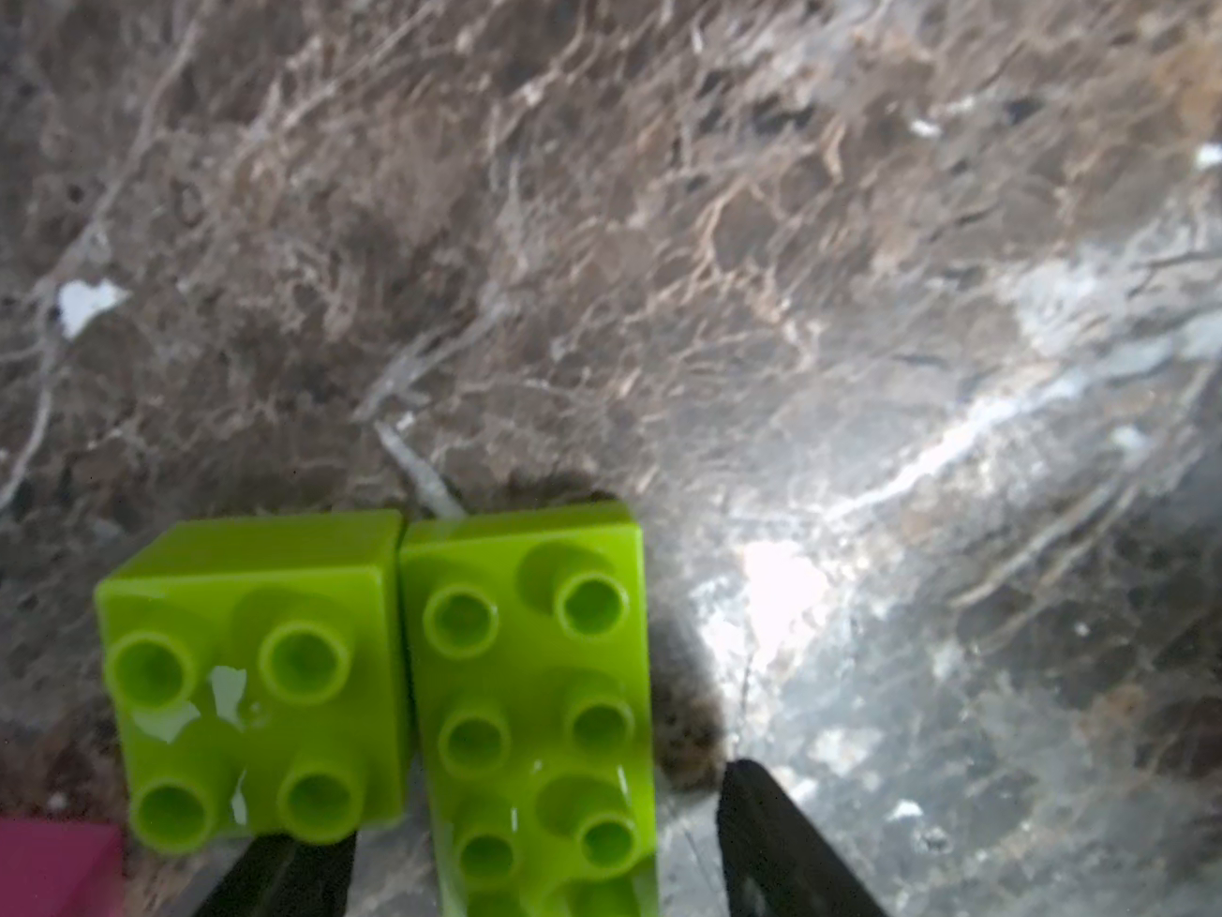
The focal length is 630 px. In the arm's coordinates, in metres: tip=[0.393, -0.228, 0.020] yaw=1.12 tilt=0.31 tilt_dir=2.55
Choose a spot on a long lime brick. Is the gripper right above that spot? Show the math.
Long lime brick: pixel (539, 742)
Where the gripper would land: (527, 788)
Offset right in the image: about 0.001 m
Offset up in the image: about 0.014 m
Image right, in the arm's axes = (cos(yaw), sin(yaw)) = (cos(1.12), sin(1.12)) = (0.436, 0.900)
Image up, in the arm's axes = (-sin(yaw), cos(yaw)) = (-0.900, 0.436)
Move = offset right * image right + offset up * image up = 0.001 * (0.436, 0.900) + 0.014 * (-0.900, 0.436) = (-0.012, 0.007) m
New position = tip + move = (0.393, -0.228) + (-0.012, 0.007) = (0.381, -0.221) m
Distance to move = sqrt((-0.012)^2 + 0.007^2) = 0.014 m
Lined up (within 0.02 m)? 0.014 < 0.02, so yes
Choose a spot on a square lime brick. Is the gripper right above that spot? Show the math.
Square lime brick: pixel (256, 696)
Where the gripper would land: (527, 788)
Offset right in the image: about -0.031 m
Offset up in the image: about 0.026 m
Image right, in the arm's axes = (cos(yaw), sin(yaw)) = (cos(1.12), sin(1.12)) = (0.436, 0.900)
Image up, in the arm's axes = (-sin(yaw), cos(yaw)) = (-0.900, 0.436)
Move = offset right * image right + offset up * image up = -0.031 * (0.436, 0.900) + 0.026 * (-0.900, 0.436) = (-0.037, -0.017) m
New position = tip + move = (0.393, -0.228) + (-0.037, -0.017) = (0.356, -0.245) m
Distance to move = sqrt((-0.037)^2 + (-0.017)^2) = 0.041 m
Lined up (within 0.02 m)? 0.041 >= 0.02, so no
